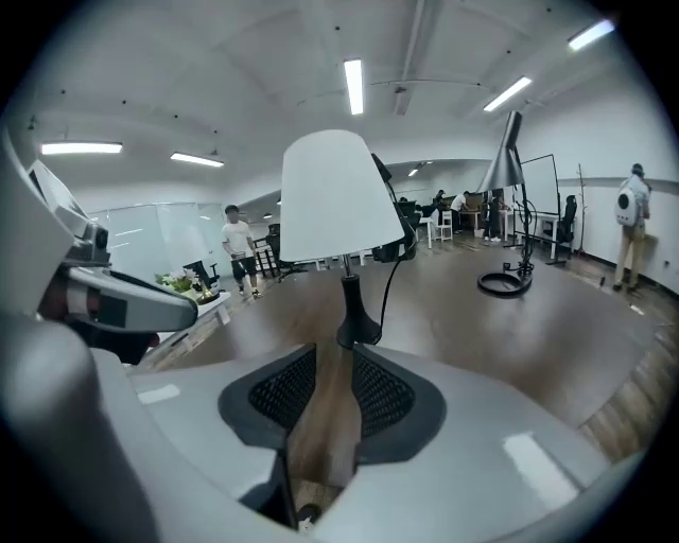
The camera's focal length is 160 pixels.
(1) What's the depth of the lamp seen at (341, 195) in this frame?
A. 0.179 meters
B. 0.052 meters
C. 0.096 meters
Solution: A
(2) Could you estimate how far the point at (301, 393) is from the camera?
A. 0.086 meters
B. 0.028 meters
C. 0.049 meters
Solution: A
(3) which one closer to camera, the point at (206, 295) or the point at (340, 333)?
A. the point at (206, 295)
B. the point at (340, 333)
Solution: B
